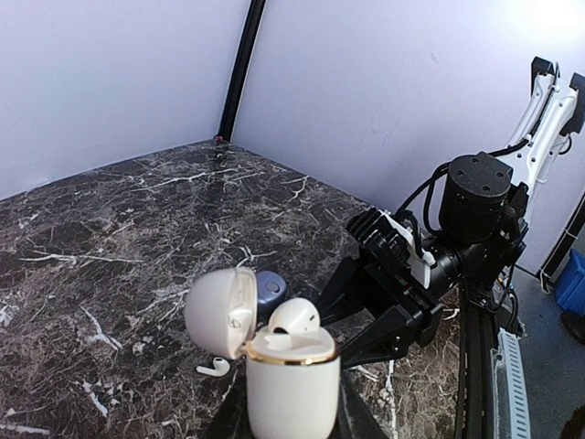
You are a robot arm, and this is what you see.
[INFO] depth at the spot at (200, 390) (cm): 24.8
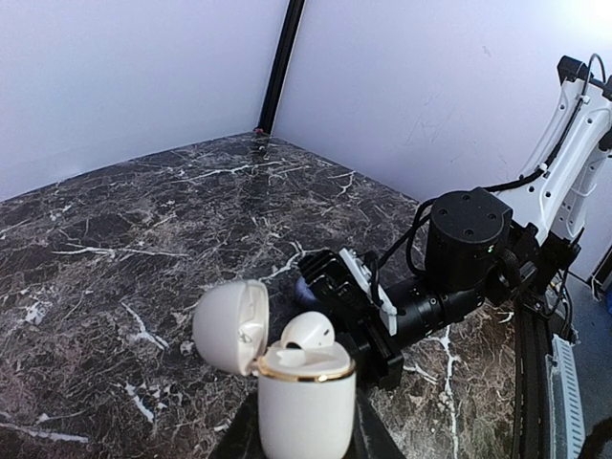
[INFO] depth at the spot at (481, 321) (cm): 40.2
